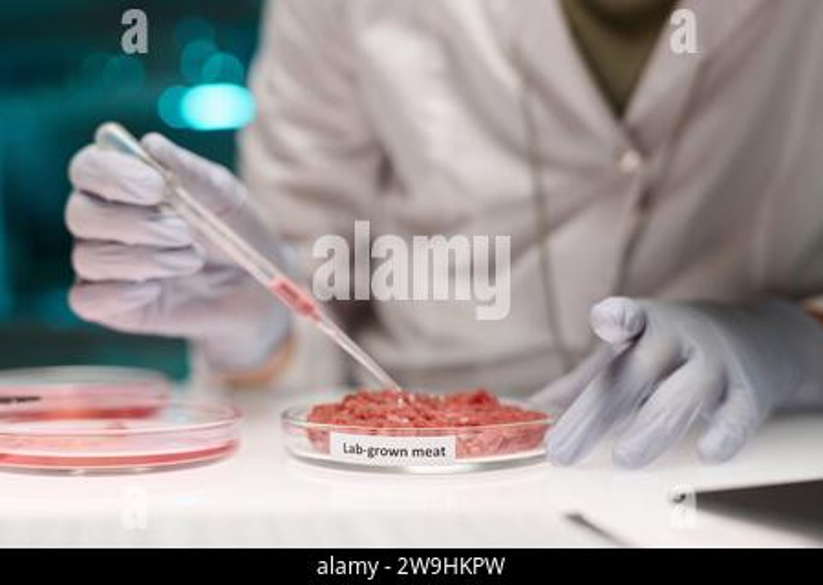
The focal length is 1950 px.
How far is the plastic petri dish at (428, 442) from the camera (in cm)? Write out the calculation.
Endpoints: (282, 433), (543, 450)
Real span: about 8.6 cm
Apparent span = sqrt((543 - 282)^2 + (450 - 433)^2) = 262 px
Depth = focal length * real span / apparent span = 1950 * 8.6 / 262 = 64.0 cm
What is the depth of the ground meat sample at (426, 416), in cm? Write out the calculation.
Endpoints: (306, 421), (548, 426)
Real span: about 8.1 cm
Apparent span = sqrt((548 - 306)^2 + (426 - 421)^2) = 242 px
Depth = focal length * real span / apparent span = 1950 * 8.1 / 242 = 65.3 cm
